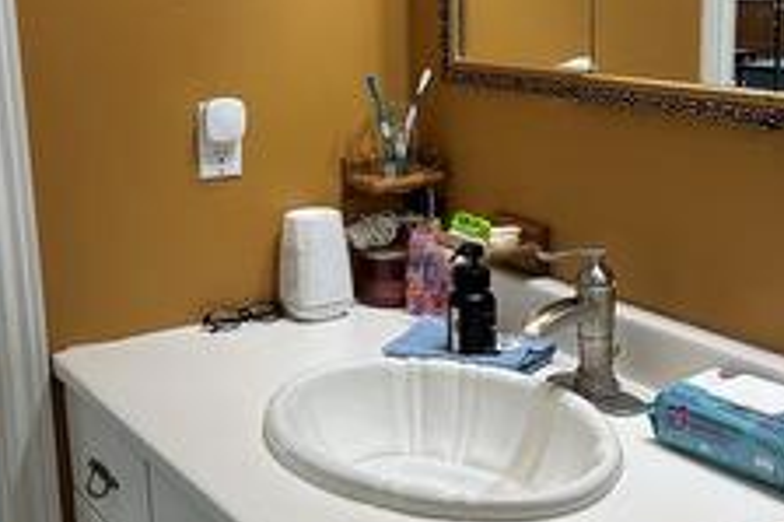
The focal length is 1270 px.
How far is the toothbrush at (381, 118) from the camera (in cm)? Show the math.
Edges: (372, 73), (390, 163)
Physical span parallel to the image plane: about 14.8 cm
Span in the image = sqrt((390 - 372)^2 + (163 - 73)^2) = 92 px
Depth = focal length * physical span / span in the image = 1270 * 14.8 / 92 = 204.3 cm
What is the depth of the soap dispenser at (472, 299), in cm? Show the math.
Edges: (469, 241), (472, 357)
Physical span parallel to the image plane: about 15.5 cm
Span in the image = sqrt((472 - 469)^2 + (357 - 241)^2) = 116 px
Depth = focal length * physical span / span in the image = 1270 * 15.5 / 116 = 169.7 cm
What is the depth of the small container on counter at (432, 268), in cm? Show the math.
Edges: (431, 220), (426, 316)
Physical span parallel to the image plane: about 14.7 cm
Span in the image = sqrt((431 - 426)^2 + (316 - 220)^2) = 96 px
Depth = focal length * physical span / span in the image = 1270 * 14.7 / 96 = 194.5 cm
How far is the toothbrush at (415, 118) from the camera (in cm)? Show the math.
Edges: (427, 64), (402, 157)
Physical span parallel to the image plane: about 15.9 cm
Span in the image = sqrt((427 - 402)^2 + (157 - 64)^2) = 96 px
Depth = focal length * physical span / span in the image = 1270 * 15.9 / 96 = 210.3 cm
